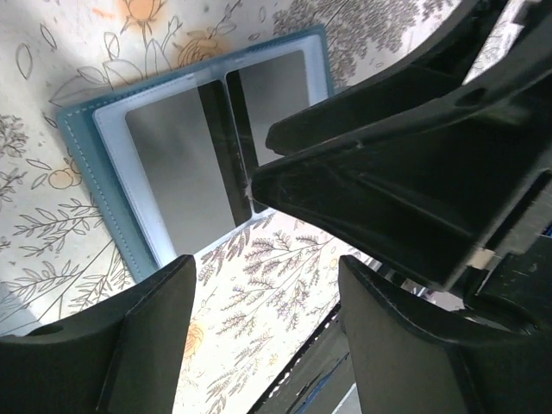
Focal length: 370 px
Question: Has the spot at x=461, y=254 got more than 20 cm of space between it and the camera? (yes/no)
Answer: No

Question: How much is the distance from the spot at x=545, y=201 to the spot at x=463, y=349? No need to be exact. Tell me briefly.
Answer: Roughly 10 cm in a straight line.

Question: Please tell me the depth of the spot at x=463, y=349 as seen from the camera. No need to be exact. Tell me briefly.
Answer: Estimated at 5 cm.

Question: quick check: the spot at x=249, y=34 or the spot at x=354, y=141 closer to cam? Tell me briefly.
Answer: The spot at x=354, y=141 is nearer.

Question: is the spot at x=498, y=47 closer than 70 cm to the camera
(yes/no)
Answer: Yes

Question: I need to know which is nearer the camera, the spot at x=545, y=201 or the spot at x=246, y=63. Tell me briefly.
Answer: It's the spot at x=545, y=201.

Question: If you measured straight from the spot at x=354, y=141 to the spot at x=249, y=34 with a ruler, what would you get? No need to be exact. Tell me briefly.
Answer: ~11 cm

